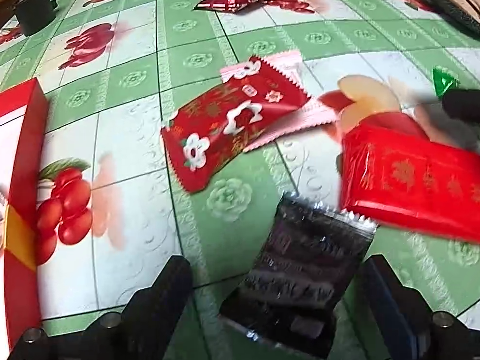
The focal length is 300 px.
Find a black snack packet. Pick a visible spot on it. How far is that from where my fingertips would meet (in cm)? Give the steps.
Where the fingertips would meet: at (275, 259), depth ≈ 13.1 cm
Black snack packet: at (311, 256), depth ≈ 10.7 cm
Ahead = object depth - fingertip depth = 10.7 - 13.1 = -2.4 cm
Right of the fingertips ≈ 1.3 cm
Down from the fingertips ≈ -0.7 cm
Distance = sqrt(ahead^2 + right^2 + down^2) = sqrt((-2.4)^2 + 1.3^2 + (-0.7)^2) = 2.8 cm
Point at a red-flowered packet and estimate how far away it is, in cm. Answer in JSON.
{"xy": [211, 129], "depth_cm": 14.0}
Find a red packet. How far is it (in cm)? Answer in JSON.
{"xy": [400, 179], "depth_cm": 13.4}
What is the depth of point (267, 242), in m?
0.112
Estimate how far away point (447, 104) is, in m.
0.149
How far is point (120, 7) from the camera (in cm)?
28.8
